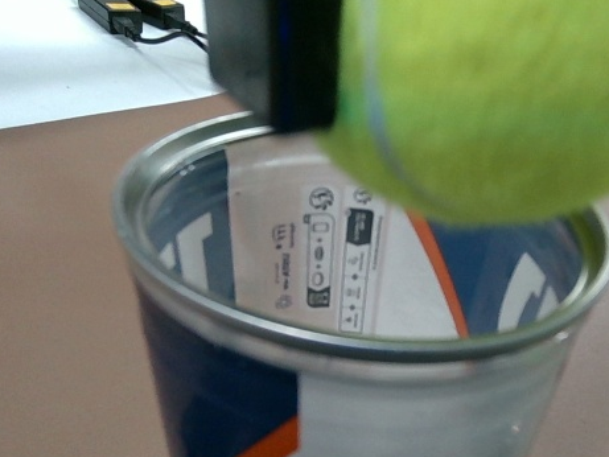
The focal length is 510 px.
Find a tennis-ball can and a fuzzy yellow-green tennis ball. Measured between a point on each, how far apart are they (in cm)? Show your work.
Tennis-ball can: pixel (358, 357), depth ~ 6.4 cm
Fuzzy yellow-green tennis ball: pixel (507, 94), depth ~ 6.3 cm
Offset across the image ~ 3.7 cm
Depth offset = 6.4 - 6.3 = 0.1 cm
Distance = sqrt(offset across the image**2 + depth offset**2) = sqrt(3.7**2 + 0.1**2) = 3.7 cm
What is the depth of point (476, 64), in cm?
6.2
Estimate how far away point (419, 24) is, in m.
0.06
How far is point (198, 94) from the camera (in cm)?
58.0
